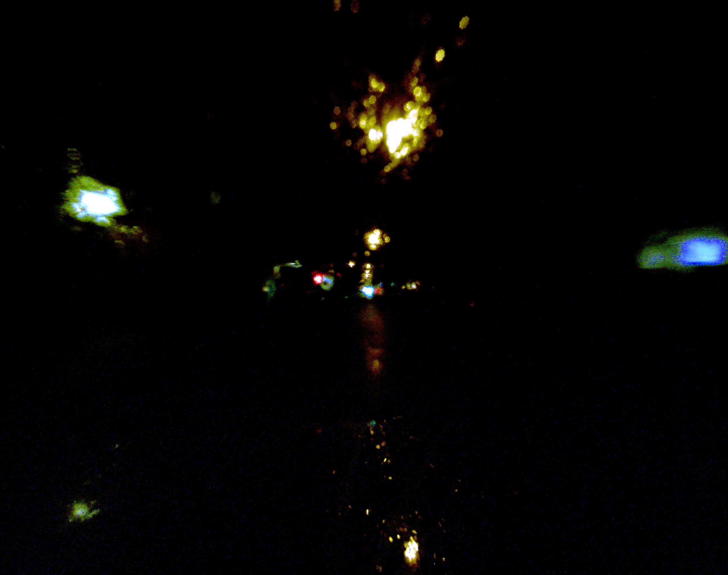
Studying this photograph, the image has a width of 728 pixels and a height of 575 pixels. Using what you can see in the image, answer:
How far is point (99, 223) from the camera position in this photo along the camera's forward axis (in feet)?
73.9

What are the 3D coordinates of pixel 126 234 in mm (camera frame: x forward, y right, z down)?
(17557, -16425, -3856)

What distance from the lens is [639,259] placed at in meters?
8.46

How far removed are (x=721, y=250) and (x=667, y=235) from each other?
3.65ft

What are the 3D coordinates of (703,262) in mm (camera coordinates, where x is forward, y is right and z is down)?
(7495, 9900, -810)

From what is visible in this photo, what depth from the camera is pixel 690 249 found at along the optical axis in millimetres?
7770

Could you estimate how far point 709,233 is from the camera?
6914 mm

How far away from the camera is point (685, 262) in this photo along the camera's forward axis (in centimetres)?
788

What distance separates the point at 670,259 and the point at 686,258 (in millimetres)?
396

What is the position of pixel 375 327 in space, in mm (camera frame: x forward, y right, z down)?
(10666, 400, 1530)

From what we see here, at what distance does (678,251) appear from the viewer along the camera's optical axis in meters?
8.06

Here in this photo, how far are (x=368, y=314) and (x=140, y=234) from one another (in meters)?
16.6

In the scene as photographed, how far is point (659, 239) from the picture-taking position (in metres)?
8.24

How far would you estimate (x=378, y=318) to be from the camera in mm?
13659

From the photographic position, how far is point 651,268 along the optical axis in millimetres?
8424
